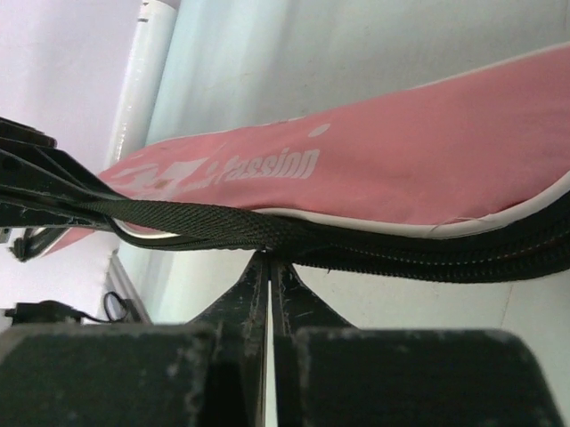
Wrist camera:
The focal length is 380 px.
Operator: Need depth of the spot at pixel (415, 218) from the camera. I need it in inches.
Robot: Its depth is about 5.0 inches.
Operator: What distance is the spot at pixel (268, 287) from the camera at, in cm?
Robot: About 10.6 centimeters from the camera.
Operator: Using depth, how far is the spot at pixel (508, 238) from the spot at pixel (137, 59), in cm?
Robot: It's about 71.7 centimeters.
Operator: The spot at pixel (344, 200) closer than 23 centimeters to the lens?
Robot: yes
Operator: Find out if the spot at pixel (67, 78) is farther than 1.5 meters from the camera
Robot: no
